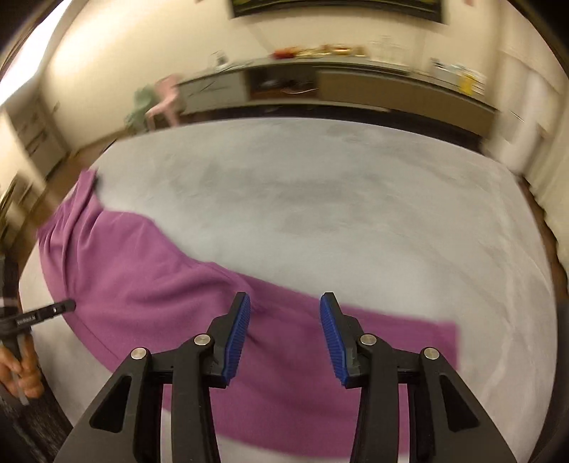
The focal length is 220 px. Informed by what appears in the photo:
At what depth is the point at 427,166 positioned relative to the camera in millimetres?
251

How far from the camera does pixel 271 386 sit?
13.4 cm

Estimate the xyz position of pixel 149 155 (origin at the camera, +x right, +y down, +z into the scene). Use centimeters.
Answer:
(-31.2, -19.3, 40.0)

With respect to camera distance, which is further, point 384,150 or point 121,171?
point 121,171

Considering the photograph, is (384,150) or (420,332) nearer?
(420,332)

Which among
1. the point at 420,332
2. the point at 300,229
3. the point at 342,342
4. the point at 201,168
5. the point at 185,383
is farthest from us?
the point at 201,168

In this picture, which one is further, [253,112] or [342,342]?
[253,112]

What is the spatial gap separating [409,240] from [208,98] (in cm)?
190.0

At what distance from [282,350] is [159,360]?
100 mm

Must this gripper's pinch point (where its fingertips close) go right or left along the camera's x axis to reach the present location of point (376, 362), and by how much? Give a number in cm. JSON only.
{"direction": "right", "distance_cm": 3.1}

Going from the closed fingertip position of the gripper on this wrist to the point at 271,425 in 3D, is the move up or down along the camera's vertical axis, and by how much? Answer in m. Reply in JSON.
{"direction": "down", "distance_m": 0.096}

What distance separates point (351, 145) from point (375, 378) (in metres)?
0.310

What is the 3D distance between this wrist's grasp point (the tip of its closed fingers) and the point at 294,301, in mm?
42

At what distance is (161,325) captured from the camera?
0.162 metres

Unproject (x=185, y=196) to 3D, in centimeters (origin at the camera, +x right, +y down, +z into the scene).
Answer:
(-14.0, -6.1, 27.7)

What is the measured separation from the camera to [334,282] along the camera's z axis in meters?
0.179

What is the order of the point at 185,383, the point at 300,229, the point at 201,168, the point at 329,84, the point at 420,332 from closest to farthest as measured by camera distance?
the point at 185,383
the point at 420,332
the point at 300,229
the point at 201,168
the point at 329,84

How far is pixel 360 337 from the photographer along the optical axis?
8.0 centimetres

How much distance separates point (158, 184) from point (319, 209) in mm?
272

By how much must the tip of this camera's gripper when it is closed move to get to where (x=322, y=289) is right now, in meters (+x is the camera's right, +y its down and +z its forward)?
(0.029, 0.004, 0.047)

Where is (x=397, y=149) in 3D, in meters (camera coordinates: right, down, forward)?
(0.168, -0.138, 0.280)

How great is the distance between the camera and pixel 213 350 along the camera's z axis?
75 mm

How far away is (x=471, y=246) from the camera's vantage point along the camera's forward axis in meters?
0.174

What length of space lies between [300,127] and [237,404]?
0.391 m

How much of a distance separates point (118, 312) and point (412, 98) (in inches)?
68.43

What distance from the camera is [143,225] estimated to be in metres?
0.240

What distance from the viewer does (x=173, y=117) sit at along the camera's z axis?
5.446 ft
